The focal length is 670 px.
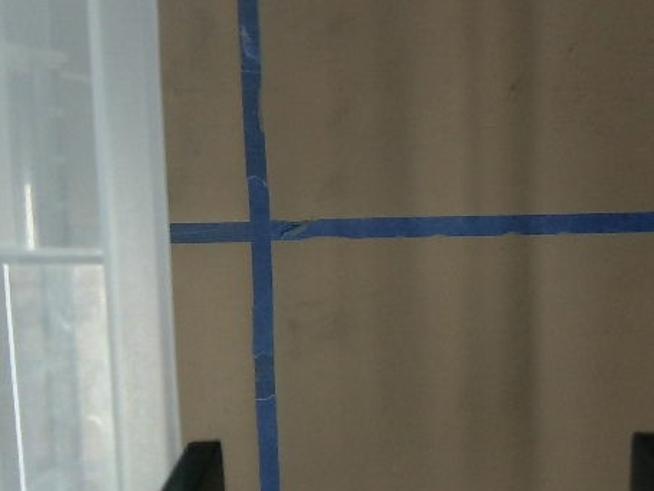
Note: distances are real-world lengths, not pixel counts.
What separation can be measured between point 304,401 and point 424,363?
6.3 centimetres

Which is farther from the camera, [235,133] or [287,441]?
[287,441]

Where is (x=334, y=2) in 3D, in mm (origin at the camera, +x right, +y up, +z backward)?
(4, 114, -310)

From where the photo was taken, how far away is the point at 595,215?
0.316 m

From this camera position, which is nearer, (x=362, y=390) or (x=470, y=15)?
(x=470, y=15)

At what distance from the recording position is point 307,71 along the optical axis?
1.037 feet

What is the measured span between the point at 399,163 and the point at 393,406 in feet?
0.399

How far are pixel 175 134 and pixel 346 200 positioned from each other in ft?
0.289

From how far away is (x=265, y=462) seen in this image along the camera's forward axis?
348 mm

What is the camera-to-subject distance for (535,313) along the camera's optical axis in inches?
12.83

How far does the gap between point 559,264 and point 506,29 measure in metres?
0.116

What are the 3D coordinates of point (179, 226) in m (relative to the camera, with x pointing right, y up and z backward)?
(-0.072, 0.009, -0.333)

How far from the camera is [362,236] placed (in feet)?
1.072

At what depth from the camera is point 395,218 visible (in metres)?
0.324

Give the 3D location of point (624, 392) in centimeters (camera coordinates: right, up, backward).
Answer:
(14.8, -7.3, -32.8)

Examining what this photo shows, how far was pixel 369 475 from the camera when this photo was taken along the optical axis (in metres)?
0.345

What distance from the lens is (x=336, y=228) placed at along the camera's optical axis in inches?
12.87

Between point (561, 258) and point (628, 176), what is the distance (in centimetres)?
5.1

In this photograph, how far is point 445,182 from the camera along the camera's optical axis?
319 mm

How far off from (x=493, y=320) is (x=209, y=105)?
0.568 feet
